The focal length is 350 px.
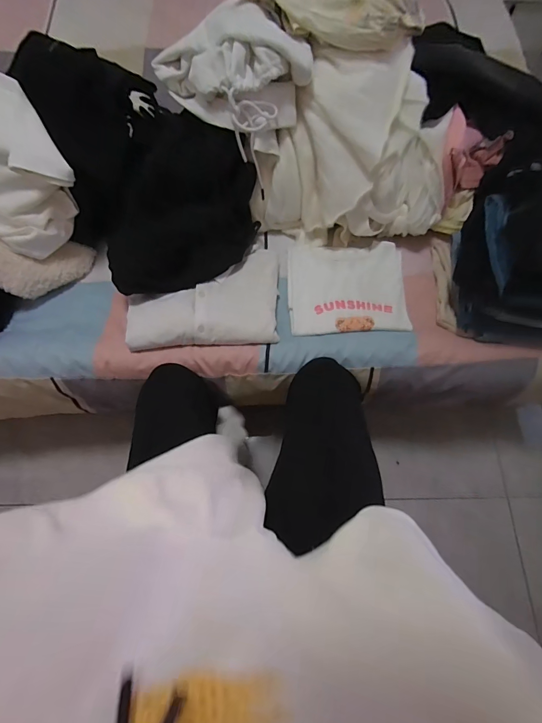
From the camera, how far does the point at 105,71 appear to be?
0.621 metres

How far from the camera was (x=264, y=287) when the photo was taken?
2.379 feet

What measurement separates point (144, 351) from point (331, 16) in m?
0.635

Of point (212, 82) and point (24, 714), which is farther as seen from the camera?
point (212, 82)

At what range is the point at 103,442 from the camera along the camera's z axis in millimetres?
1026

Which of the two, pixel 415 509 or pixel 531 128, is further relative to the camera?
pixel 415 509

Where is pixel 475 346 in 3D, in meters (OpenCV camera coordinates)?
(0.411, -0.029, 0.706)

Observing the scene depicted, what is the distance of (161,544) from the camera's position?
35.5 cm

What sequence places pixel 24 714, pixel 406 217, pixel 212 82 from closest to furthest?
pixel 24 714 → pixel 212 82 → pixel 406 217

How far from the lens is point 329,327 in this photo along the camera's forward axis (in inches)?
27.63

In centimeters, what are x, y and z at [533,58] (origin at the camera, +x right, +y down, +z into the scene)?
(136.7, -157.8, 183.7)

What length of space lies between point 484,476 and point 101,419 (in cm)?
111.5

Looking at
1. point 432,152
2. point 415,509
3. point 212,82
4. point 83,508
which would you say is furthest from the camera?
point 415,509

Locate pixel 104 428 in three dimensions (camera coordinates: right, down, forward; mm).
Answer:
(-485, 194, 1024)

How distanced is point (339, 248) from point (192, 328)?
384 mm

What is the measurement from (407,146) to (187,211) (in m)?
0.442

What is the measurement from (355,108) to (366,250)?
10.52 inches

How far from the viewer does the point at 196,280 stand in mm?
698

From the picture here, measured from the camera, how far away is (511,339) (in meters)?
0.679

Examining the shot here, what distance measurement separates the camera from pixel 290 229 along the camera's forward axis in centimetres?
80.8

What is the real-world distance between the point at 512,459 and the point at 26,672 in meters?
1.190

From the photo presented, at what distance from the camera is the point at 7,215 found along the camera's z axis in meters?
0.644

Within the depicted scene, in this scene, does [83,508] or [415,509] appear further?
[415,509]
